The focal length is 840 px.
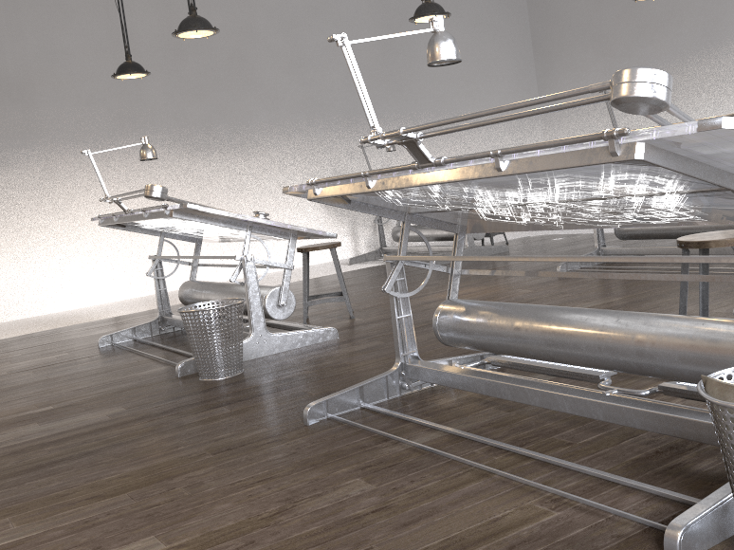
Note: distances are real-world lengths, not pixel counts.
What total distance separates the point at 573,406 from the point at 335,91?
860cm

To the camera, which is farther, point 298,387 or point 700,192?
point 298,387

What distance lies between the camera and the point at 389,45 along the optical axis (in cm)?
1110

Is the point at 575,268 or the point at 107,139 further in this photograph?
the point at 107,139

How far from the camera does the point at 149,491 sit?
2.76m

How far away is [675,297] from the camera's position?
189 inches

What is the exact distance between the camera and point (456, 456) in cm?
258

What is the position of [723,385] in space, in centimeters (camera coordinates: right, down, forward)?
(70, 22, 163)

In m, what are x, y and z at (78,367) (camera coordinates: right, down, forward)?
(-1.78, 0.57, 5.35)

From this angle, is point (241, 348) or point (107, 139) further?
point (107, 139)

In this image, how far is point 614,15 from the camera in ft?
35.9

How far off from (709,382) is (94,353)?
4889 mm

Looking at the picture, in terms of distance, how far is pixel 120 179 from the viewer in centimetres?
937

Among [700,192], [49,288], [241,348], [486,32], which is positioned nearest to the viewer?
[700,192]

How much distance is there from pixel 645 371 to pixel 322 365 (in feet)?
6.84

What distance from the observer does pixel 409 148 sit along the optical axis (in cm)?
244

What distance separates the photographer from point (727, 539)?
72.3 inches

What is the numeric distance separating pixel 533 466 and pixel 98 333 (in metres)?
5.10

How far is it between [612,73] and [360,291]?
6.00 metres

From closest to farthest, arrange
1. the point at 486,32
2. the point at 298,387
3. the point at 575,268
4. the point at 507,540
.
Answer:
1. the point at 507,540
2. the point at 298,387
3. the point at 575,268
4. the point at 486,32

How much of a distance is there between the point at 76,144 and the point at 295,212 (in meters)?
2.67

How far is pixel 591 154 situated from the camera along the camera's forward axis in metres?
1.91

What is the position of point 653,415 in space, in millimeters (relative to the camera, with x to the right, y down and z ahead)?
(805, 395, 2344)
